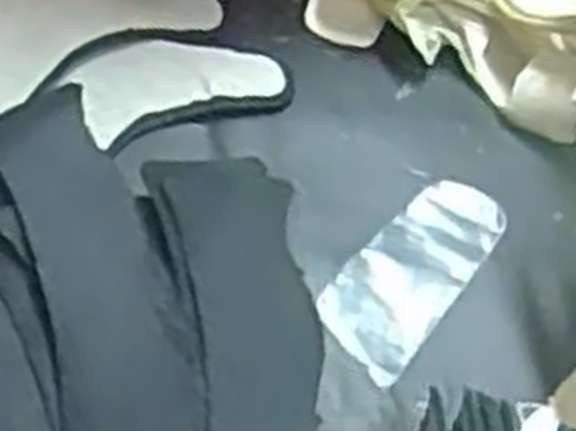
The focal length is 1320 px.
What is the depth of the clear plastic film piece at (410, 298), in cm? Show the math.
Opposite edges: (472, 186), (347, 355)
Actual span: about 5.5 cm
Apparent span = sqrt((472 - 347)^2 + (355 - 186)^2) = 210 px
Depth = focal length * actual span / apparent span = 1320 * 5.5 / 210 = 34.6 cm
